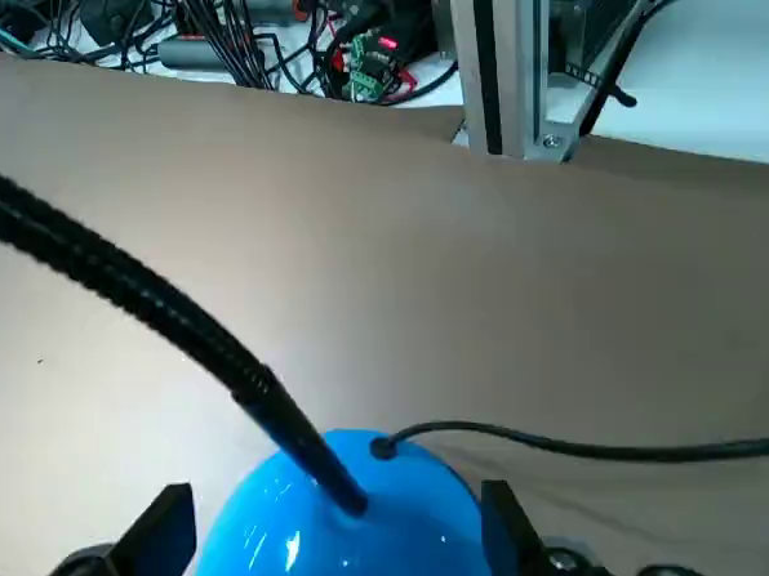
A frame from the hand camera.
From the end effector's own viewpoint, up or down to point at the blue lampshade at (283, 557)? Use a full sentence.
In the camera picture, the vertical way to aim at the blue lampshade at (283, 557) is down.

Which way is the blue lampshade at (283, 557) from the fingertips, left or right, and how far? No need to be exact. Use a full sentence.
The left/right displacement of the blue lampshade at (283, 557) relative to the tool tip is 1 inch to the left.

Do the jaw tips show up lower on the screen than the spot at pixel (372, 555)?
No.

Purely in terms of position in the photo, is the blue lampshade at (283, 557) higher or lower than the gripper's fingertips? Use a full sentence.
The blue lampshade at (283, 557) is lower in the photo.

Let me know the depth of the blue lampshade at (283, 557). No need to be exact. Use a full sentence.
The distance between the lens and the blue lampshade at (283, 557) is 8 inches.

